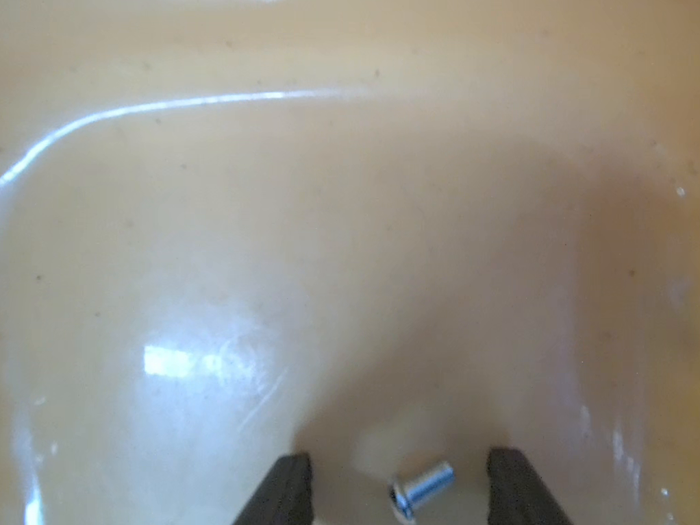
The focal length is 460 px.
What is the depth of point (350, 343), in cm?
9.7
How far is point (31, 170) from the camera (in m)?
0.090
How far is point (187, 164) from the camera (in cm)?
9.1
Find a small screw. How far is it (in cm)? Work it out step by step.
Location: (410, 494)
Endpoints: (394, 513), (438, 462)
Apparent span = √((438 − 394)² + (513 − 462)²) = 67 px
Actual span ≈ 1.4 cm
Distance from the camera = focal length × actual span / apparent span = 460 × 1.4 / 67 = 9.6 cm
